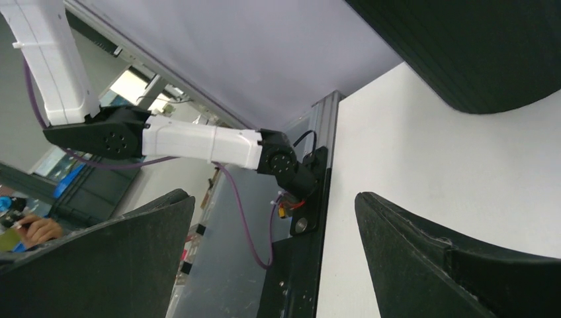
(1) farther from camera: pixel column 468, row 297 than pixel column 389, row 144?
A. Yes B. No
Solution: B.
(2) which is deeper pixel column 374, row 216 or pixel column 537, row 214
A. pixel column 374, row 216 B. pixel column 537, row 214
Solution: B.
(3) what is distance of pixel column 47, row 202 to the camera
A. 13731 mm B. 2049 mm C. 7283 mm D. 3863 mm
Solution: B.
(4) Tell me how far into the scene pixel column 191, row 57 sits, measured from the camera.
A. 757 mm B. 408 mm
Solution: A.
